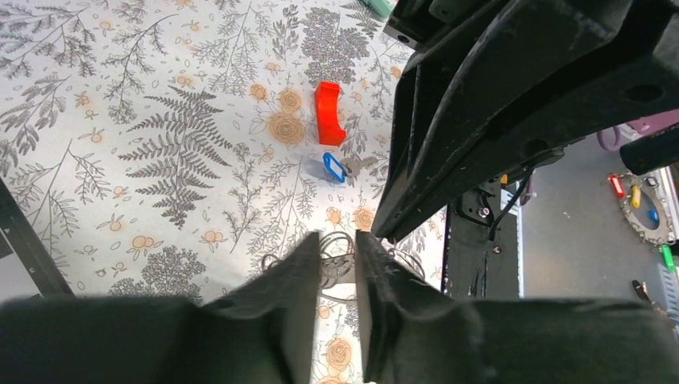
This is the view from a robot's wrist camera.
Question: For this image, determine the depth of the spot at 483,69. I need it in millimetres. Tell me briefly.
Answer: The depth of the spot at 483,69 is 97 millimetres.

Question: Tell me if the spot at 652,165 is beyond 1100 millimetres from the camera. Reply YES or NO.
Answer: NO

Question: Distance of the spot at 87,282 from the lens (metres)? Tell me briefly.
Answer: From the lens, the spot at 87,282 is about 0.281 metres away.

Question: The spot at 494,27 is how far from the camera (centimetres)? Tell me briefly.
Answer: The distance from the camera to the spot at 494,27 is 8.6 centimetres.

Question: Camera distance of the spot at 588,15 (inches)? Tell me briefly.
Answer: Relative to the camera, the spot at 588,15 sits at a depth of 2.9 inches.

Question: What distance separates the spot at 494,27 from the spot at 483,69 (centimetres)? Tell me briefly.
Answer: The Euclidean distance from the spot at 494,27 to the spot at 483,69 measures 1.2 centimetres.

